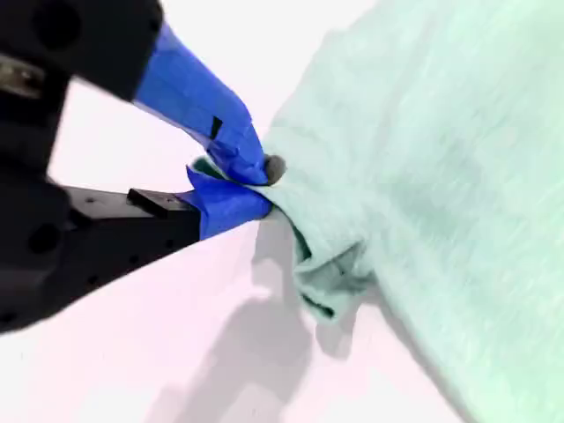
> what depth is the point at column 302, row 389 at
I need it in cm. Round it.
14cm.
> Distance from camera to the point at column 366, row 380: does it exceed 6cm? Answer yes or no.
Yes
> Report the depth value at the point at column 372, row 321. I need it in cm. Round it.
About 14cm.
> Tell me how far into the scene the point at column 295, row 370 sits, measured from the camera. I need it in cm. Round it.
The depth is 15cm.
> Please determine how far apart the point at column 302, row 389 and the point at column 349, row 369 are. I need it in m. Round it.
Around 0.02m, point to point.
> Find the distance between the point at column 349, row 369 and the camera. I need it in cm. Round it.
It's about 14cm away.
